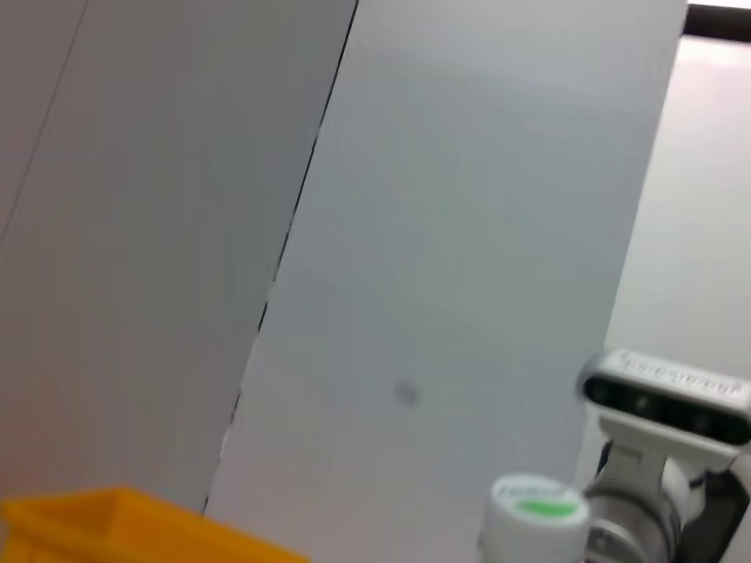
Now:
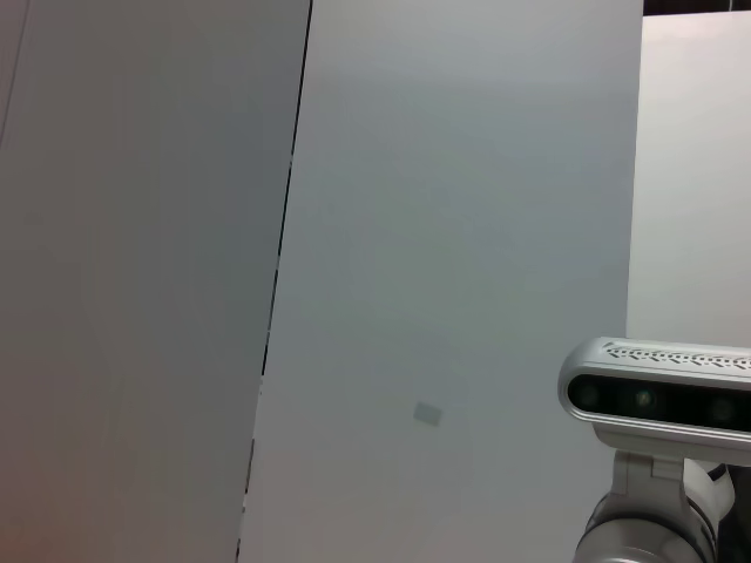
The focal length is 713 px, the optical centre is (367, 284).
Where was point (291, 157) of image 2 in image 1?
[318, 129]
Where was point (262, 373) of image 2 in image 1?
[258, 327]
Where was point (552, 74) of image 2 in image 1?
[582, 89]
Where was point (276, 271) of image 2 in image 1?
[288, 233]
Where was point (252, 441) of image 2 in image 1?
[240, 389]
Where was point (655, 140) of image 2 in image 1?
[671, 161]
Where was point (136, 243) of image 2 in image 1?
[166, 188]
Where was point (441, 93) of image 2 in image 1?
[474, 89]
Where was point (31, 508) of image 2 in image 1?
[35, 417]
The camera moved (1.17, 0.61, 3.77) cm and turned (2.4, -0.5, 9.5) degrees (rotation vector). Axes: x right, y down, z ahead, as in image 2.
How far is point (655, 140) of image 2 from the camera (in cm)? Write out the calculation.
In image 1: (671, 161)
Lens distortion: small
With the camera's turn undone = (671, 161) rotated by (-2.4, 0.5, -9.5) degrees = (654, 142)
Parallax in y = 142 − 140 = 2 px, too small to triangulate
Depth ≈ 237.1 cm
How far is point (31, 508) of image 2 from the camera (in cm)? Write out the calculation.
In image 1: (35, 417)
Lens distortion: small
With the camera's turn undone = (35, 417) rotated by (-2.4, 0.5, -9.5) degrees = (68, 500)
Parallax in x = 68 − 31 = 37 px
Pixels from centre = 68 − 367 = -299 px
Depth = (focal length × move right − pixels from centre × move ahead) ÷ parallax = (713 × 1.17 − (-299) × 3.77) ÷ 37 = (834.21 − (-1127.23)) ÷ 37 = 1961.44 ÷ 37 = 53.0 cm
